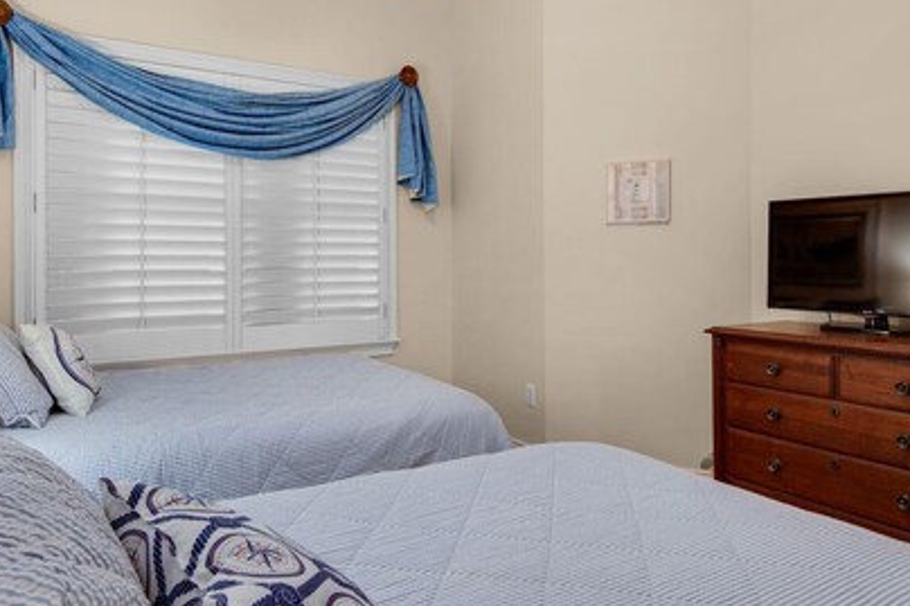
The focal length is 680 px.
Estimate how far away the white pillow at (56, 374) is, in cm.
231.4
